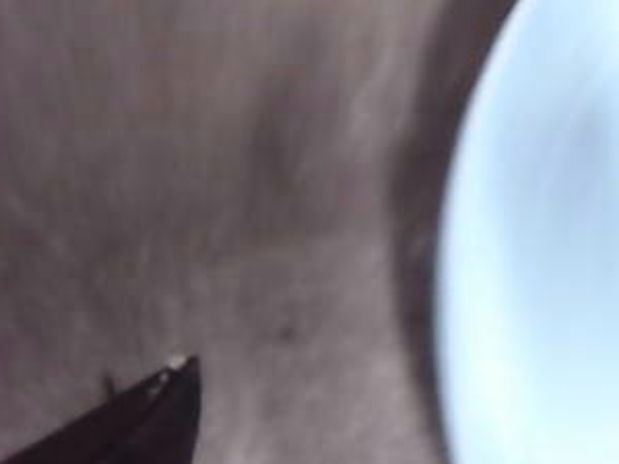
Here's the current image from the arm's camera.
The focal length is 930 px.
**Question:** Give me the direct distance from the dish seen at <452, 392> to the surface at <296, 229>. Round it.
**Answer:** 4 centimetres

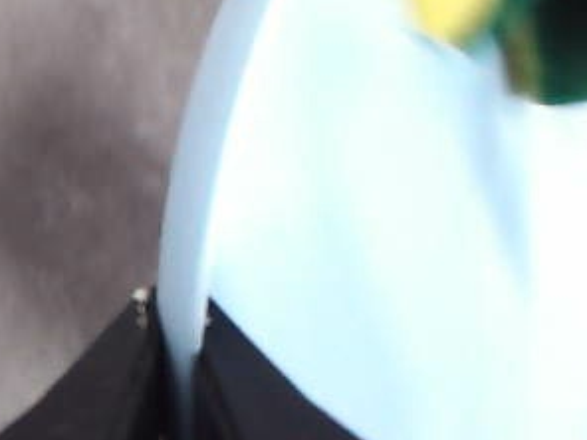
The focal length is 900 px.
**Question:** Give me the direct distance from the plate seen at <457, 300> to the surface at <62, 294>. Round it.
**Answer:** 15 centimetres

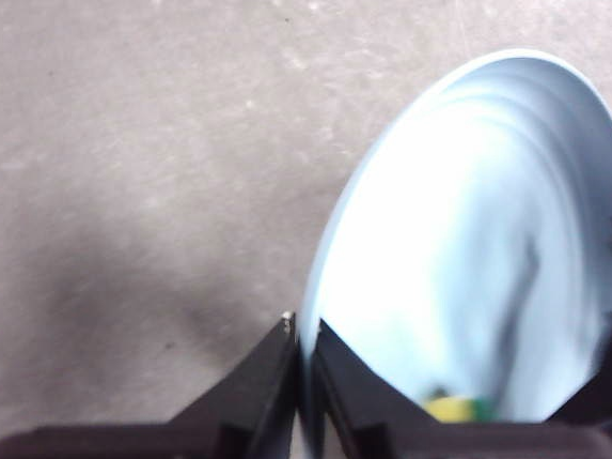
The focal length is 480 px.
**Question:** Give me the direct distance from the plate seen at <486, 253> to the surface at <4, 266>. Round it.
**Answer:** 28 centimetres

